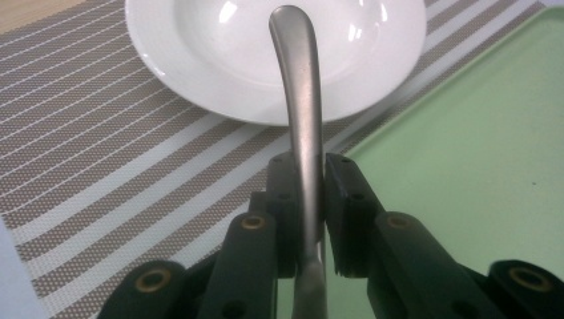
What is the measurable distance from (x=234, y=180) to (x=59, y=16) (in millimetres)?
198

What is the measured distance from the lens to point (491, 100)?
0.22 m

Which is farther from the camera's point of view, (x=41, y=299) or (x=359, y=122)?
(x=359, y=122)

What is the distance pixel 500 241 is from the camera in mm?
180

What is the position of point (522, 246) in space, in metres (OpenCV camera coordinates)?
(0.151, 0.055, 0.180)

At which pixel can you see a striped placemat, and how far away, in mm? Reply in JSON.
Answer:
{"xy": [100, 153], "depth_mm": 188}

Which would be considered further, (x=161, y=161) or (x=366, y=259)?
(x=161, y=161)

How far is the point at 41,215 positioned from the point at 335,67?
21.3cm

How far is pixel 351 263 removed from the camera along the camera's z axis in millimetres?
76

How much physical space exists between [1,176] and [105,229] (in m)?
0.08

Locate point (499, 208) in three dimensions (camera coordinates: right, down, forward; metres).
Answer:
(0.143, 0.032, 0.189)

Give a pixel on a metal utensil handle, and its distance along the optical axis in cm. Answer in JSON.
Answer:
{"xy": [302, 100], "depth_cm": 9.9}

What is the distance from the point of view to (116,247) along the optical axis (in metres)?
0.17

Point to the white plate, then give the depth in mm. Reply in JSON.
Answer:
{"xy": [200, 73], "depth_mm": 183}

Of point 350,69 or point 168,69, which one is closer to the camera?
point 168,69

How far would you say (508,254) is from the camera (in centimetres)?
17.8

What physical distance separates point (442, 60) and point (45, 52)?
12.21 inches

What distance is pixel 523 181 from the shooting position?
198mm

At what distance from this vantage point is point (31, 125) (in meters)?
0.19

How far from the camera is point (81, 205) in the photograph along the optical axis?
0.572 feet

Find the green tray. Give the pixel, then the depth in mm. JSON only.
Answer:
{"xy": [479, 133], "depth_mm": 209}
